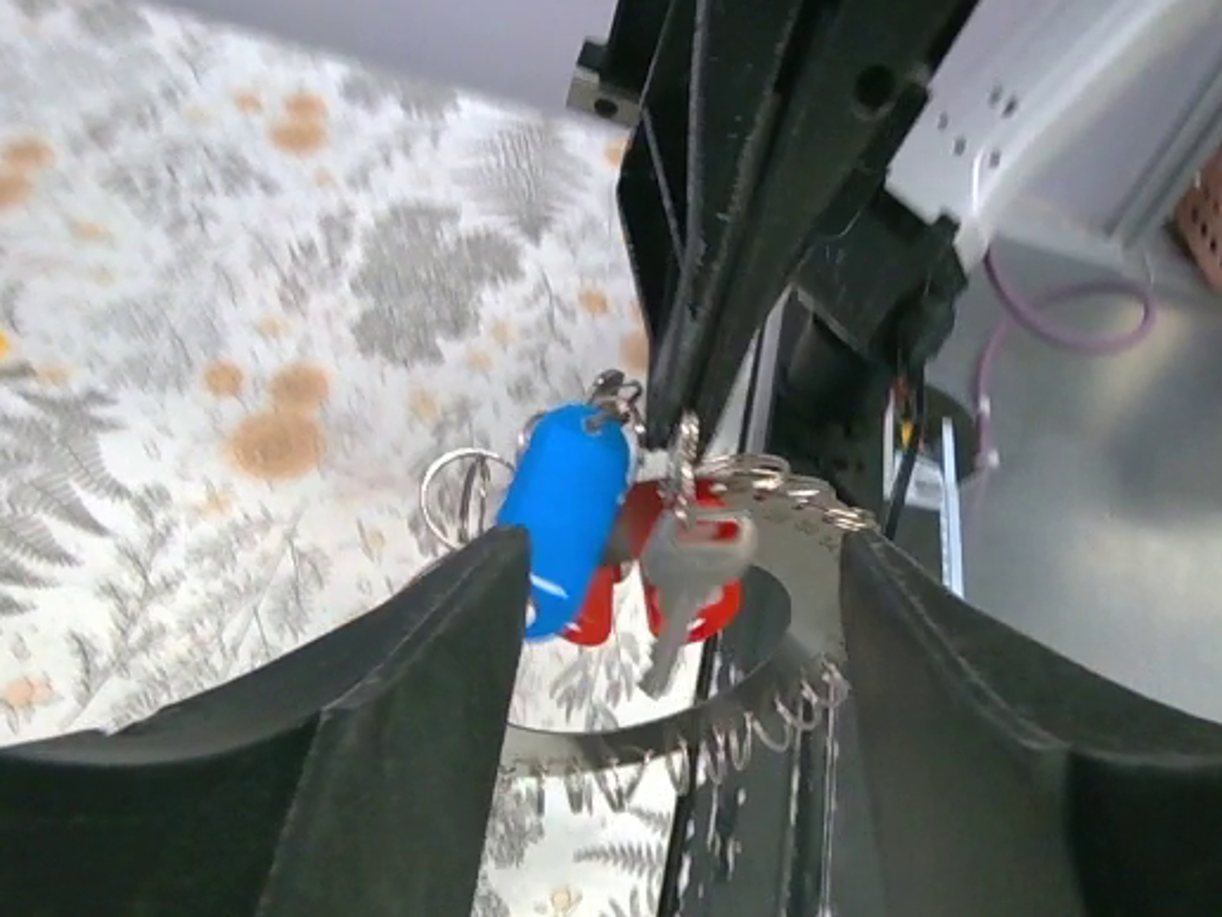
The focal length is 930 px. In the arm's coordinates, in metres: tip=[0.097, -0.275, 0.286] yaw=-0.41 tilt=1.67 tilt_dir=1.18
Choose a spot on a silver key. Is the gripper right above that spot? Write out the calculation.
Silver key: pixel (687, 562)
Spot straight below the gripper: below the image
Offset right in the image ≈ 0.010 m
Offset up in the image ≈ 0.027 m
Image right, in the arm's axes = (cos(yaw), sin(yaw)) = (cos(-0.41), sin(-0.41)) = (0.917, -0.399)
Image up, in the arm's axes = (-sin(yaw), cos(yaw)) = (0.399, 0.917)
Move = offset right · image right + offset up · image up = 0.010 · (0.917, -0.399) + 0.027 · (0.399, 0.917) = (0.020, 0.021) m
Target = tip + move = (0.097, -0.275) + (0.020, 0.021) = (0.117, -0.254) m
Distance to move = √(0.020² + 0.021²) = 0.029 m
Lined up (within 0.02 m)? 0.029 ≥ 0.02, so no
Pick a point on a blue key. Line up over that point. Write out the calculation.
Blue key: pixel (571, 475)
Spot straight below the gripper: below the image
Offset right in the image ≈ -0.018 m
Offset up in the image ≈ 0.026 m
Image right, in the arm's axes = (cos(yaw), sin(yaw)) = (cos(-0.41), sin(-0.41)) = (0.917, -0.399)
Image up, in the arm's axes = (-sin(yaw), cos(yaw)) = (0.399, 0.917)
Move = offset right · image right + offset up · image up = -0.018 · (0.917, -0.399) + 0.026 · (0.399, 0.917) = (-0.006, 0.031) m
Target = tip + move = (0.097, -0.275) + (-0.006, 0.031) = (0.091, -0.244) m
Distance to move = √((-0.006)² + 0.031²) = 0.032 m
Already lined up (within 0.02 m)? 0.032 ≥ 0.02, so no
